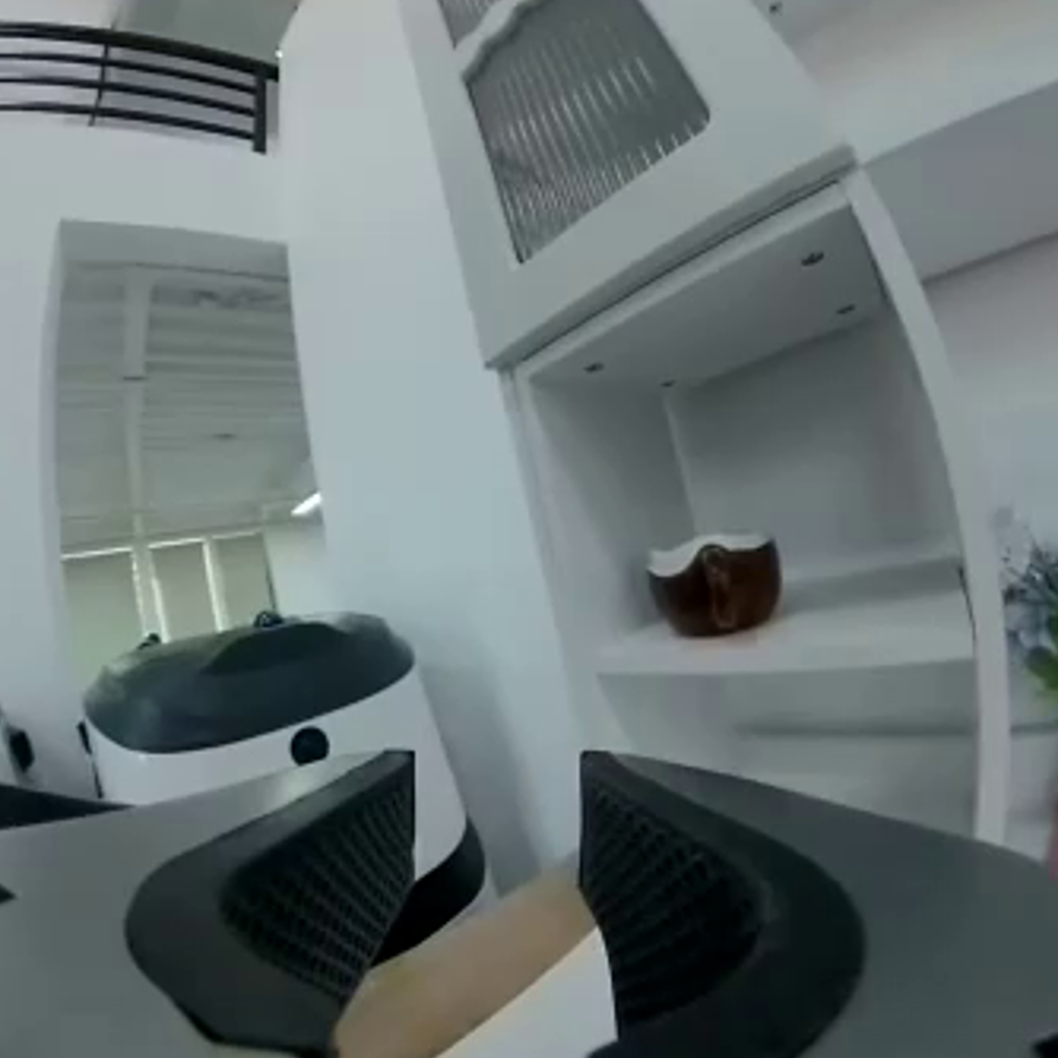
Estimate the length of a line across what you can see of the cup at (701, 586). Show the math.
Actual size ≈ 9.4 cm
Edge pixels: (650, 586), (780, 586)
Apparent size = 780 - 650 = 130 px
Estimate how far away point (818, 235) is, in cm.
22.7
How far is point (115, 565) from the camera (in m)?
4.761
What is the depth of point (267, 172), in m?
1.507
